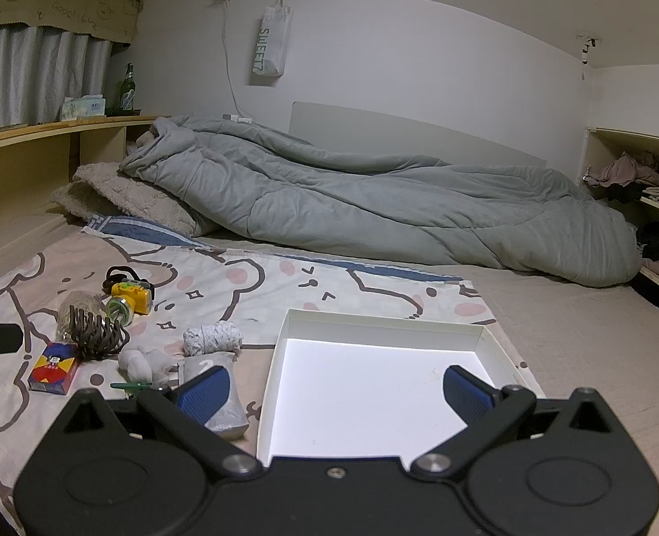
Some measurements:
From the viewpoint of this photo, the point at <317, 79> is 120.8 cm away.
In the depth comparison of the point at <278, 100> and the point at <94, 146>, the closer one is the point at <94, 146>.
The range from the camera to the point at <153, 59> is 114.7 cm.
In this photo, of the point at <568, 55> and the point at <268, 268>, the more distant one is the point at <568, 55>.
